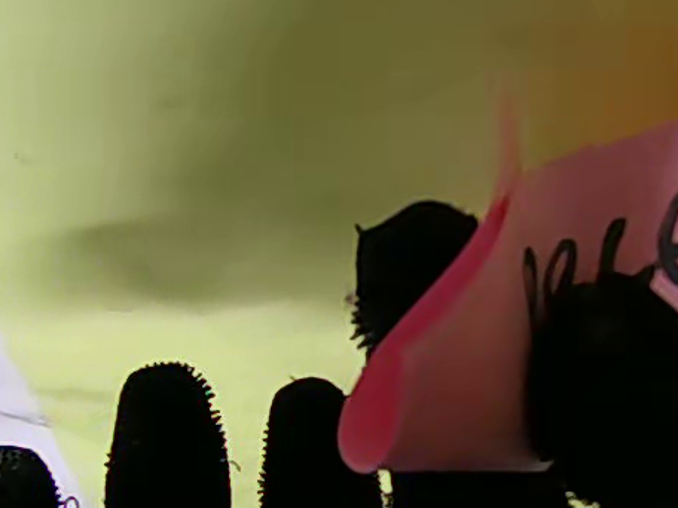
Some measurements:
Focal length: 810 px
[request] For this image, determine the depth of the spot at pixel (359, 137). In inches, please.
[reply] 5.4 inches.
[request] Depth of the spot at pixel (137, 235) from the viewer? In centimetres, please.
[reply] 14.9 centimetres.
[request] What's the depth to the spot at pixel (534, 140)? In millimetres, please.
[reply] 143 millimetres.
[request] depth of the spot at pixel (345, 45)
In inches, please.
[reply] 4.8 inches.
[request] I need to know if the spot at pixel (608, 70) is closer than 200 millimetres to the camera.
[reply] Yes.
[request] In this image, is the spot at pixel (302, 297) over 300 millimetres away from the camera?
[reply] No.
